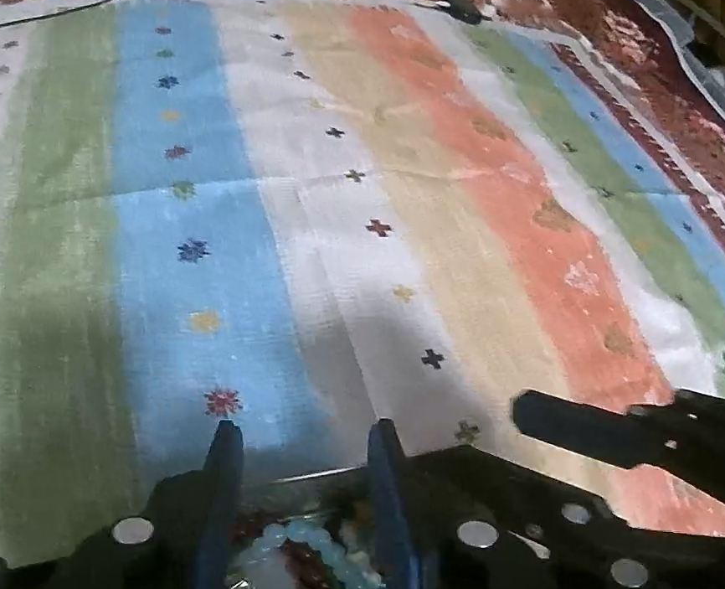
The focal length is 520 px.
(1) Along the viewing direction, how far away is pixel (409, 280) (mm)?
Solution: Maybe 384mm.
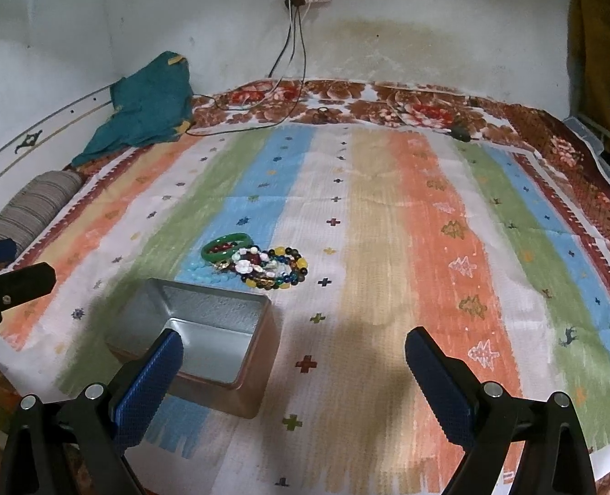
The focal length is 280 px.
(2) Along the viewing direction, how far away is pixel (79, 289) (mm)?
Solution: Maybe 332mm.
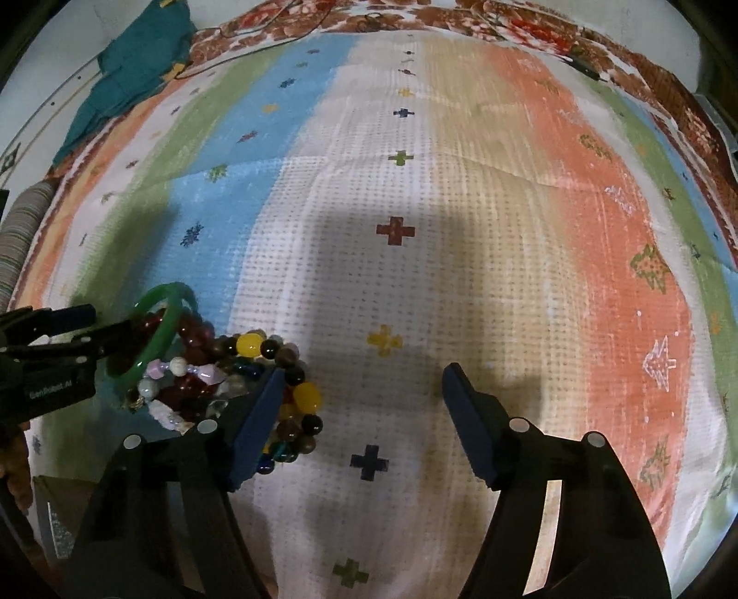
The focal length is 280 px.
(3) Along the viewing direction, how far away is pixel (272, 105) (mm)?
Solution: Maybe 232mm.
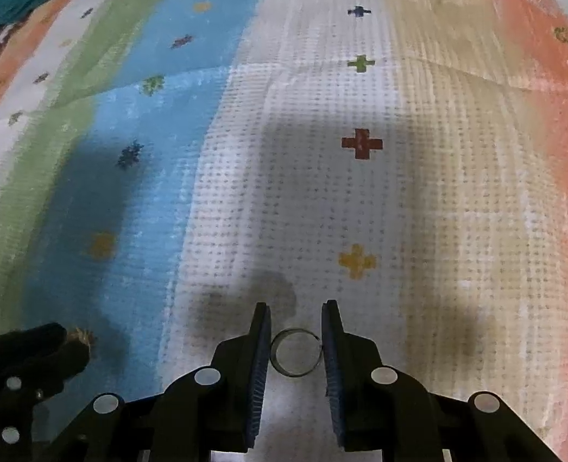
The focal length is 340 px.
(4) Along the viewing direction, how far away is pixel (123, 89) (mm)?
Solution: Maybe 223mm.
